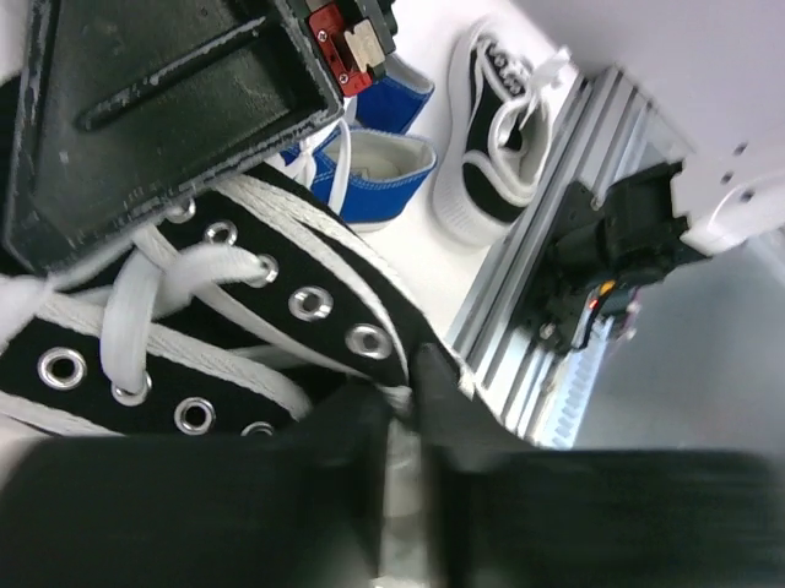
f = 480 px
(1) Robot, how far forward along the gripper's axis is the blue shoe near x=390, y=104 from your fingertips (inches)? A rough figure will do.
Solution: 11 inches.
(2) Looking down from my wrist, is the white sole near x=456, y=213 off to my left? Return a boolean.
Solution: False
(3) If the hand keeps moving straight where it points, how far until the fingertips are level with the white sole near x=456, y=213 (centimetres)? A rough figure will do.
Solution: 24 centimetres.
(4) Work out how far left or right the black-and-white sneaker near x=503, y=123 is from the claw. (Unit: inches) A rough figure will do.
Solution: 3 inches right.
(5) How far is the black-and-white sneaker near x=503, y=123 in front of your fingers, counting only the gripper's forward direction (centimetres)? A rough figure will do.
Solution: 29 centimetres.
